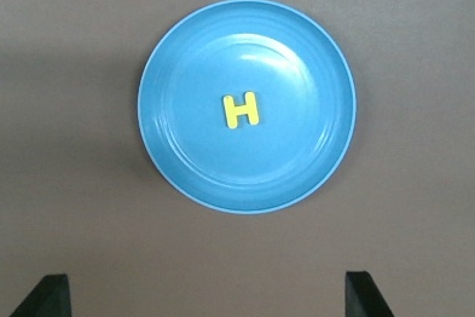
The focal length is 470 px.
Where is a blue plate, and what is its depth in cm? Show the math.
Pixel: (245, 97)
Edges: (138, 105), (354, 105)
Apparent size = 354 - 138 = 216 px
Physical size: about 19.8 cm
Distance = focal length * physical size / apparent size = 470 * 19.8 / 216 = 43.1 cm
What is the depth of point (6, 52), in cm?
44.7
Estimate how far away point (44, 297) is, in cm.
13.1
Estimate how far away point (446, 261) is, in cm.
46.9
